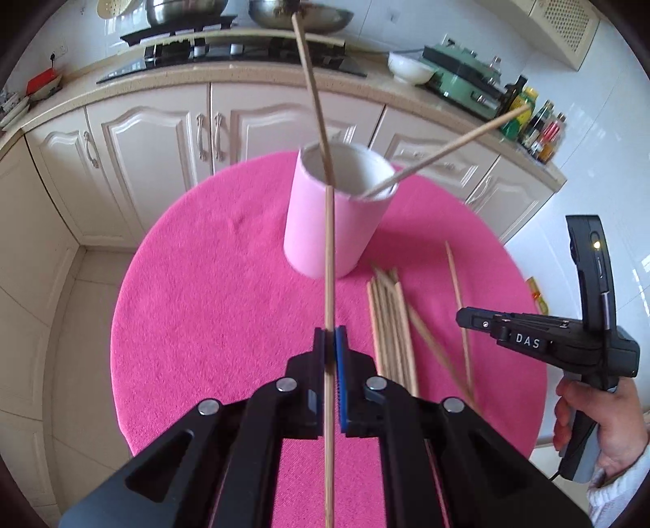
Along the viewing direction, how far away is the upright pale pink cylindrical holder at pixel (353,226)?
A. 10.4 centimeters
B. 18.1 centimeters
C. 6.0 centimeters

B.

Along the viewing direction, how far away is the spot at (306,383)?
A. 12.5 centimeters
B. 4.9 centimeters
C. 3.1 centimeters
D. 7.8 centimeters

D.

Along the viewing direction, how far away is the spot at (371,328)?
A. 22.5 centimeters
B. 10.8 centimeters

A.

